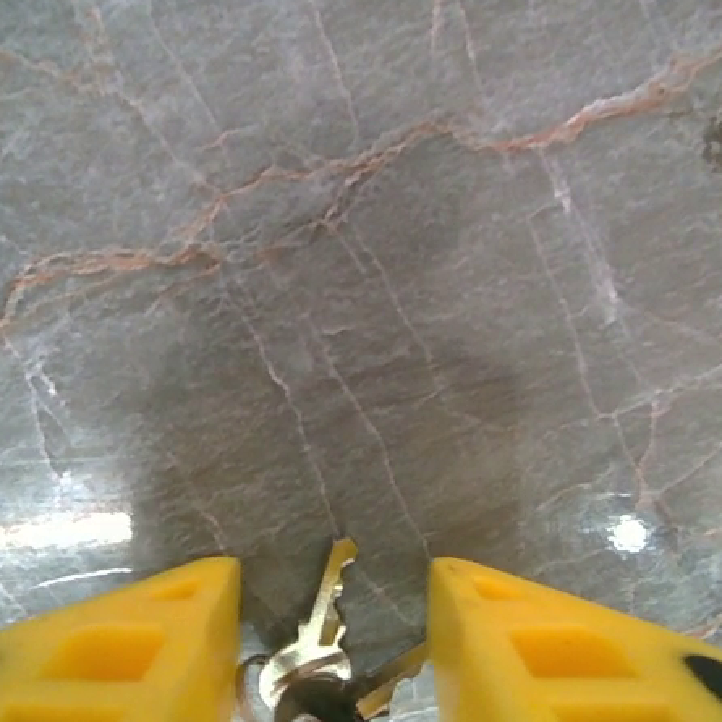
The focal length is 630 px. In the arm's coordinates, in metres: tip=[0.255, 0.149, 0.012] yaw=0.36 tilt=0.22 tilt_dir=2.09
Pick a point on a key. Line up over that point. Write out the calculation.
Key: at (314, 654)
Where the gripper would land: (339, 587)
Offset right in the image: about -0.004 m
Offset up in the image: about -0.010 m
Image right, in the arm's axes = (cos(yaw), sin(yaw)) = (cos(0.36), sin(0.36)) = (0.936, 0.352)
Image up, in the arm's axes = (-sin(yaw), cos(yaw)) = (-0.352, 0.936)
Move = offset right * image right + offset up * image up = -0.004 * (0.936, 0.352) + (-0.010) * (-0.352, 0.936) = (0.000, -0.011) m
New position = tip + move = (0.255, 0.149) + (0.000, -0.011) = (0.255, 0.138) m
Distance to move = sqrt(0.000^2 + (-0.011)^2) = 0.011 m
Lined up before moving (within 0.02 m)? 0.011 < 0.02, so yes
